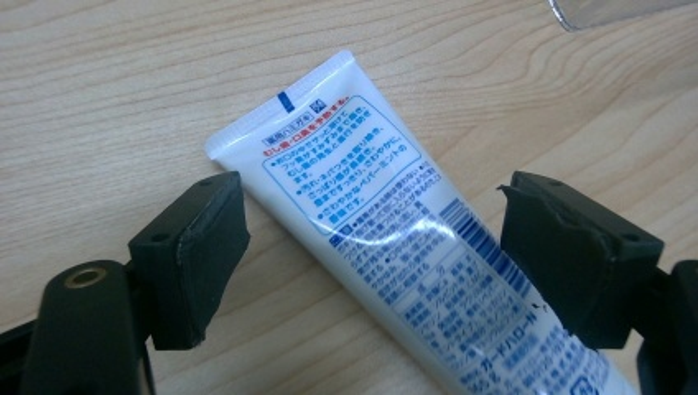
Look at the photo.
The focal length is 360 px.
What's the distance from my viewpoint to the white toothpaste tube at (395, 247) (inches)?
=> 3.8
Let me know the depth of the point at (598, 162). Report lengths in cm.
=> 14.9
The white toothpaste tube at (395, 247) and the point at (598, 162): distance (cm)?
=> 11.0
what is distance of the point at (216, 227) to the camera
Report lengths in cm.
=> 8.0
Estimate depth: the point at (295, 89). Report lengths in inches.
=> 4.2
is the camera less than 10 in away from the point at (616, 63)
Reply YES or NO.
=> YES
